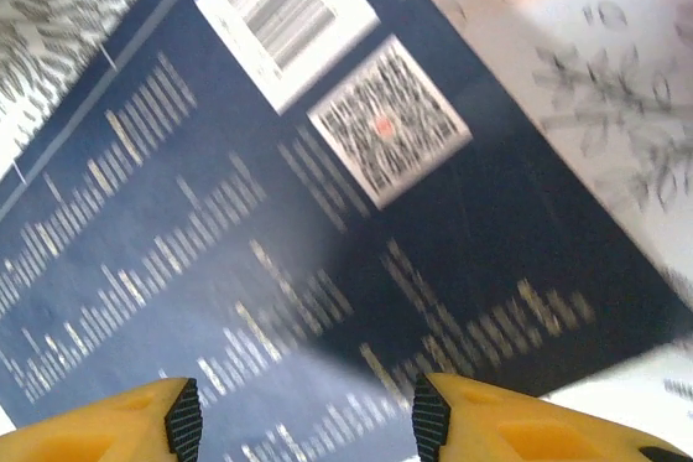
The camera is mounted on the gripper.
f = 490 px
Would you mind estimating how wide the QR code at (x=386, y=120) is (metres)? 0.024 meters
